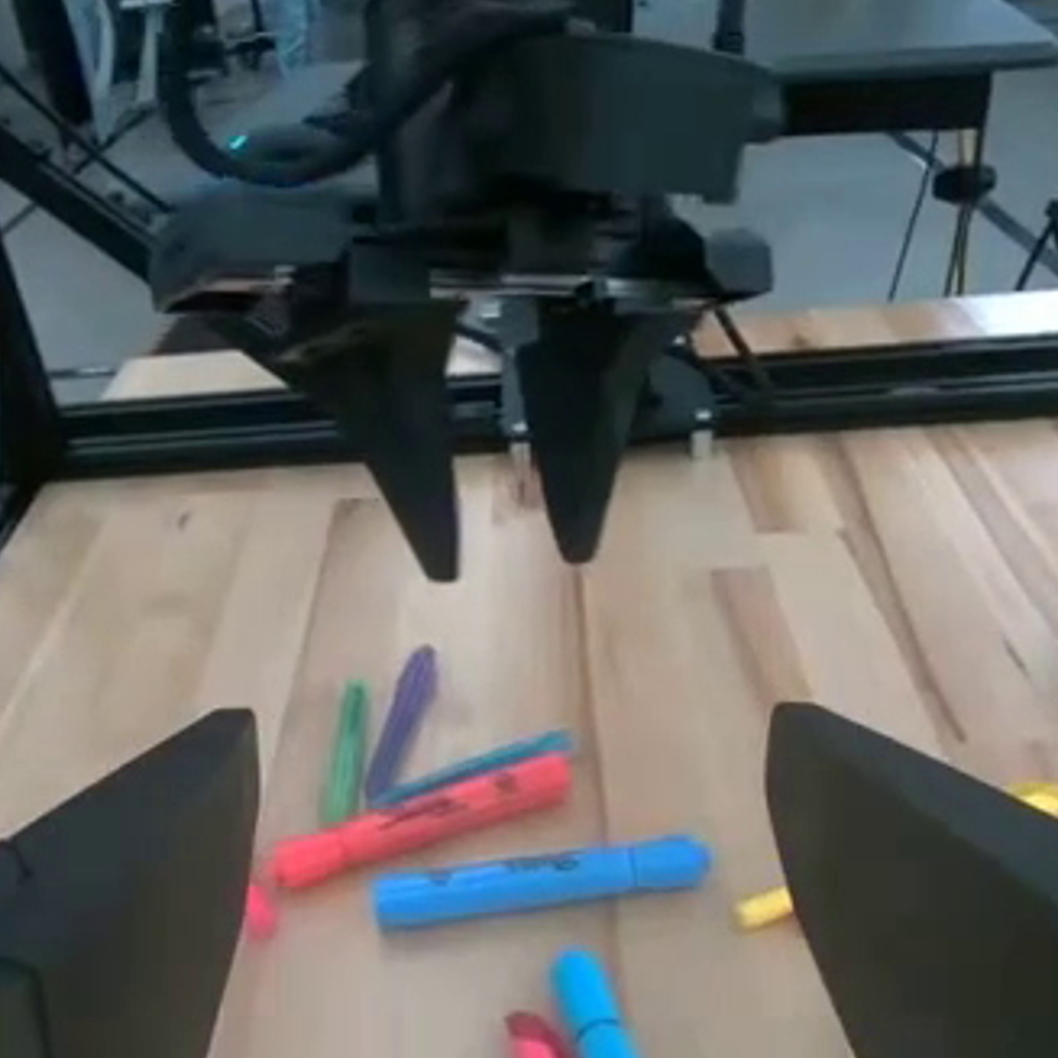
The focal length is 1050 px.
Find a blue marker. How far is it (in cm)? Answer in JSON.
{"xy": [519, 884], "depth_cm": 37.1}
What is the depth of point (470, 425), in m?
0.64
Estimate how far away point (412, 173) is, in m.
0.26
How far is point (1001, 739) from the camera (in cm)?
41.6
